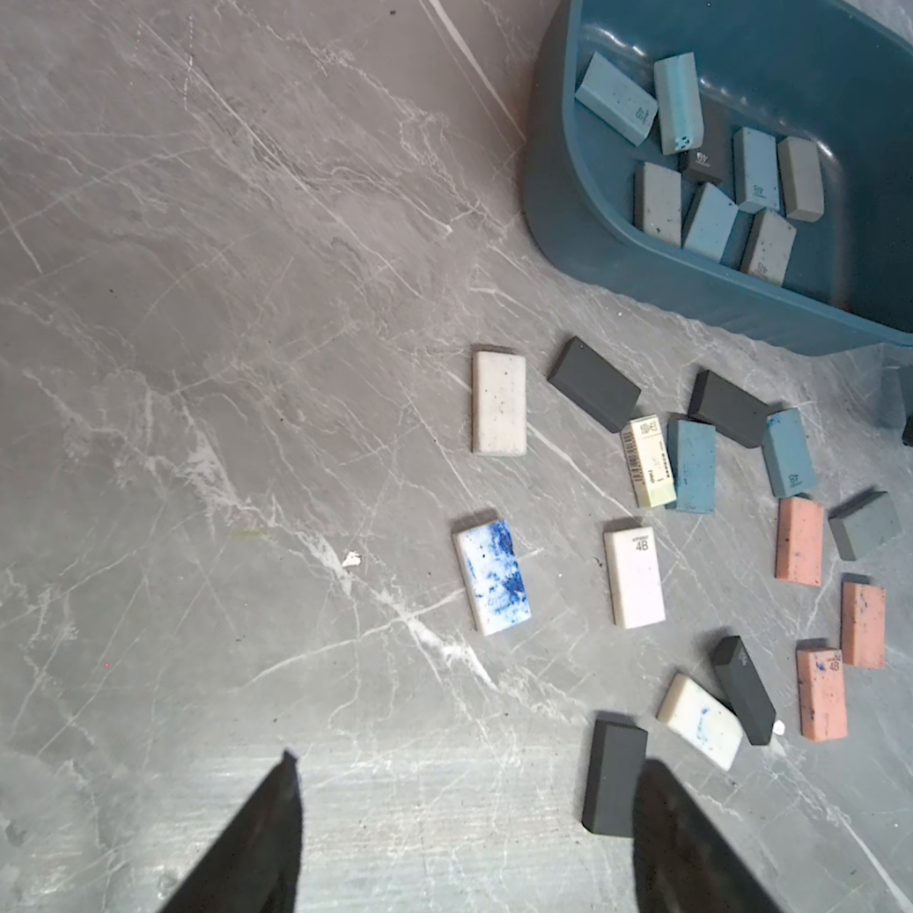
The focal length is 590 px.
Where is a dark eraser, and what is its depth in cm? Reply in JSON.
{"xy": [600, 389], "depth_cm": 29.4}
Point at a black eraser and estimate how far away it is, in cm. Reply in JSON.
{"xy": [734, 672], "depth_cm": 29.5}
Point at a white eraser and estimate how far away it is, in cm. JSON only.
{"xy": [694, 712], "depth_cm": 29.3}
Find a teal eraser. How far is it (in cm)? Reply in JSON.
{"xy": [611, 96], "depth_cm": 31.3}
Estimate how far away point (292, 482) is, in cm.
24.7
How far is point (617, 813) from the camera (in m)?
0.272
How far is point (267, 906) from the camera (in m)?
0.078
